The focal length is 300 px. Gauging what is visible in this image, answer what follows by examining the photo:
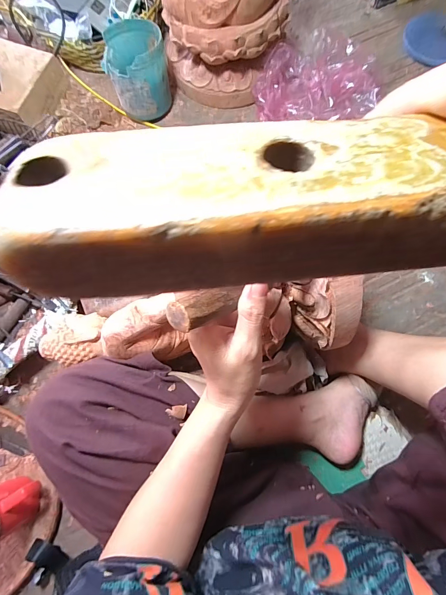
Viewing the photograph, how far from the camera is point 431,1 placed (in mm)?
706

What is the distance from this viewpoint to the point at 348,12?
70.1cm

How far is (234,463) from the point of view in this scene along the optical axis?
14.58 inches

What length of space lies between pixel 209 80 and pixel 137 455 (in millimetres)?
674

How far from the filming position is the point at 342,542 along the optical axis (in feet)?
0.80

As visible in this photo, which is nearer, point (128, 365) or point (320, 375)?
point (128, 365)

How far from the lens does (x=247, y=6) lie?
20.11 inches

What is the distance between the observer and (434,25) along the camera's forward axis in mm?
673

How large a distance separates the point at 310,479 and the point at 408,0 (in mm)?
1016

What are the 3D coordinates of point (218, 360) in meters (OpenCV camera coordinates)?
(-0.003, 0.047, 0.228)

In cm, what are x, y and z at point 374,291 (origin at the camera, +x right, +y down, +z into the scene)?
(27.0, -1.1, 53.9)

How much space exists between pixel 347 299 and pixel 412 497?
21.9 centimetres

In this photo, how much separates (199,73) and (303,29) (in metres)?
0.30

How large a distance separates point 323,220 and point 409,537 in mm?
379

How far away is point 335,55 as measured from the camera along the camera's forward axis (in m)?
0.60

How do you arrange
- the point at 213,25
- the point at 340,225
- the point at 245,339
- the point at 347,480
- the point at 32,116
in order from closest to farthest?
the point at 340,225, the point at 245,339, the point at 347,480, the point at 213,25, the point at 32,116

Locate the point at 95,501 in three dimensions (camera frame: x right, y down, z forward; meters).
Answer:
(-0.129, 0.206, 0.305)

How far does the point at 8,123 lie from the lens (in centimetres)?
59.6

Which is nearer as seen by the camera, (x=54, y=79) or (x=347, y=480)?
(x=347, y=480)

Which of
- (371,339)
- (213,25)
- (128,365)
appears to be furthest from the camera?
(213,25)

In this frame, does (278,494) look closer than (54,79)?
Yes

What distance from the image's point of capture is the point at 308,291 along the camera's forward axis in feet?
1.07

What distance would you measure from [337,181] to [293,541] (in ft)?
1.06
